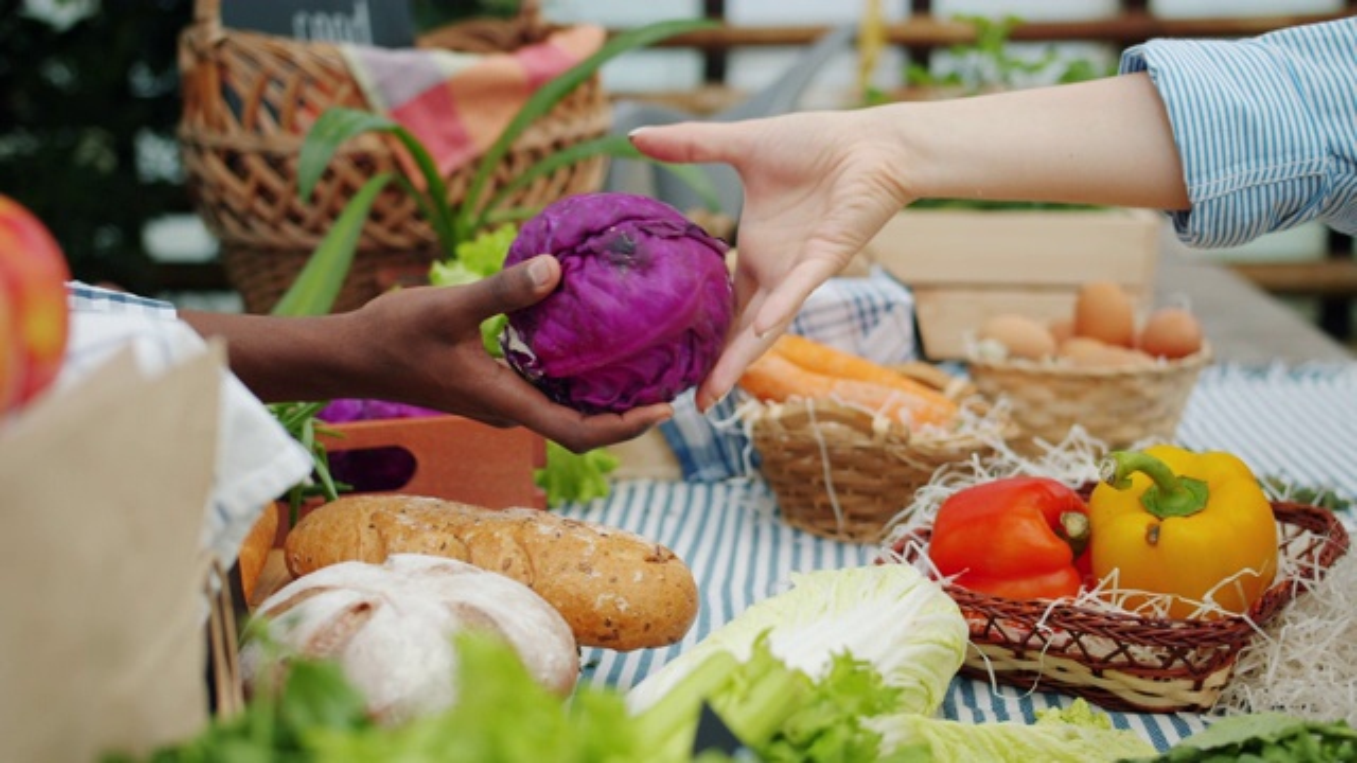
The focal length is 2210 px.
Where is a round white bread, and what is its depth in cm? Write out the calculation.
Pixel: (412, 630)
Edges: (247, 643), (573, 639)
Size in the image = sqrt((573 - 247)^2 + (643 - 639)^2) = 326 px
True size ≈ 15.7 cm
Depth = focal length * true size / size in the image = 2210 * 15.7 / 326 = 106.4 cm
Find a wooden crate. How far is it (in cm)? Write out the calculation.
Pixel: (1010, 263)
Edges: (870, 259), (1158, 246)
Size in the image = sqrt((1158 - 870)^2 + (259 - 246)^2) = 288 px
True size ≈ 27.9 cm
Depth = focal length * true size / size in the image = 2210 * 27.9 / 288 = 214.1 cm
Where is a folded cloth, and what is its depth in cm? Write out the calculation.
Pixel: (463, 90)
Edges: (369, 107), (601, 45)
Size in the image = sqrt((601 - 369)^2 + (107 - 45)^2) = 240 px
True size ≈ 21.1 cm
Depth = focal length * true size / size in the image = 2210 * 21.1 / 240 = 194.3 cm
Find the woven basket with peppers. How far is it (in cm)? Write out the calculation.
Pixel: (1120, 573)
Edges: (883, 560), (1345, 547)
Size in the image = sqrt((1345 - 883)^2 + (560 - 547)^2) = 462 px
True size ≈ 26.4 cm
Depth = focal length * true size / size in the image = 2210 * 26.4 / 462 = 126.3 cm
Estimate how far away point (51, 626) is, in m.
0.81
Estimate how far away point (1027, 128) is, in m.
1.33
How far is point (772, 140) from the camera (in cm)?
138.2
